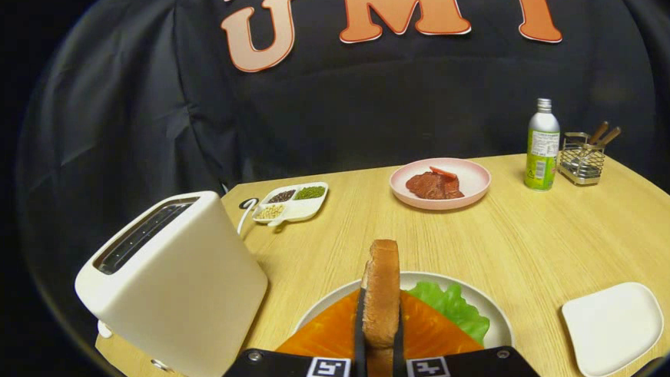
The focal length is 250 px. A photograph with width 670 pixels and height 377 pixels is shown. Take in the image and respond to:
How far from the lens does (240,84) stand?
31.89 inches

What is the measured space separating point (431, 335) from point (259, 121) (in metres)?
0.918

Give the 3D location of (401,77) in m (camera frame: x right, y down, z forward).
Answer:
(0.176, -0.367, 0.635)

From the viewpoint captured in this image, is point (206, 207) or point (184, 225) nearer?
point (184, 225)

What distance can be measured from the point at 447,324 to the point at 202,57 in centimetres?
113.6

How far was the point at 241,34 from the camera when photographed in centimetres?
69.6

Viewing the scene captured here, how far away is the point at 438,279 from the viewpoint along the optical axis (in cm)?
23.4

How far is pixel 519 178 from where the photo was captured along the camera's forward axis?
45.5 centimetres

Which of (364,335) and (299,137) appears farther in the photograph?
(299,137)

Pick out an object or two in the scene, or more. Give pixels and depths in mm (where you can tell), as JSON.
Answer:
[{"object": "plate", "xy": [495, 323], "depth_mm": 165}, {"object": "upright bread slice", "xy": [383, 292]}]

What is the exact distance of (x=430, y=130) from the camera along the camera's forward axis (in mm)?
692

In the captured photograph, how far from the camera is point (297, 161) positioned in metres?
0.904

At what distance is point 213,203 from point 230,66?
81.0 centimetres

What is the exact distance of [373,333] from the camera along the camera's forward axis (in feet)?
0.299

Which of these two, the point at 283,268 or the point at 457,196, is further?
the point at 457,196

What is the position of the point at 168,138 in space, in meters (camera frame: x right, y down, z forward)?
(-0.641, -0.211, 0.782)

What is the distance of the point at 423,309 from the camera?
110mm

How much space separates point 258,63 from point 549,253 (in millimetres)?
962
